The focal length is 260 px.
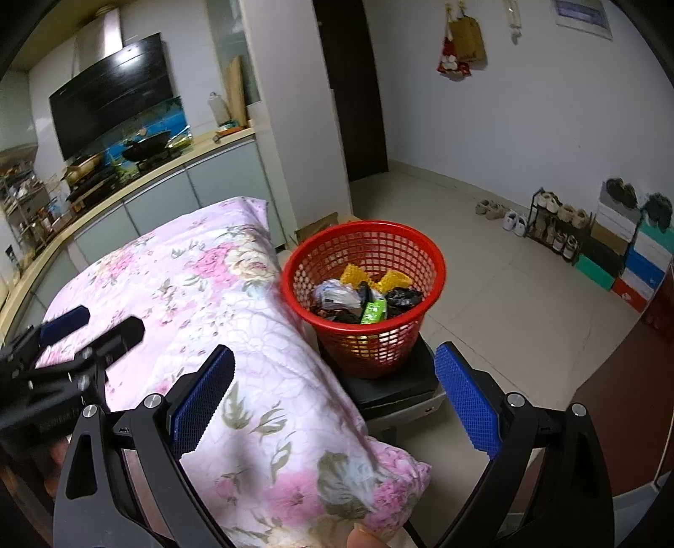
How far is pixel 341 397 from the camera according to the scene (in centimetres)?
23.5

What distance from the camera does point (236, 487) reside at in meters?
0.132

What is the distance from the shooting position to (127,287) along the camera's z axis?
36.4 cm

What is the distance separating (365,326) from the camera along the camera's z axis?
0.834ft

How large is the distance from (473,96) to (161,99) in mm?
2052

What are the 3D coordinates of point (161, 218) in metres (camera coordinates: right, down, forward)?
(-0.874, -0.293, 1.076)

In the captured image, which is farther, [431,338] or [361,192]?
[361,192]

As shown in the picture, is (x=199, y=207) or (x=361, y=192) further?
(x=361, y=192)

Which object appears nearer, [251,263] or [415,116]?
[251,263]

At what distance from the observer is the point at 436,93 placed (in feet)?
5.010

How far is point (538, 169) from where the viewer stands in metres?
1.191

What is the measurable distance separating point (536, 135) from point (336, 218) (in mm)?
1417

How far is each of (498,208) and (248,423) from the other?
1864mm

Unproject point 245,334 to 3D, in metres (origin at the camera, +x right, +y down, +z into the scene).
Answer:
(-0.088, 0.057, 0.243)

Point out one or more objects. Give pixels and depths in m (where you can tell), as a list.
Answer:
- shoe rack (556, 223)
- red mesh basket (434, 269)
- crumpled white wrapper (337, 295): 0.346 m
- floral cloth (190, 278): 0.340 m
- green packet (374, 313): 0.334 m

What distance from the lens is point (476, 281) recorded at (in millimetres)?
1144

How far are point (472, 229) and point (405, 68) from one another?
1449 mm

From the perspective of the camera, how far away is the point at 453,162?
1.815m
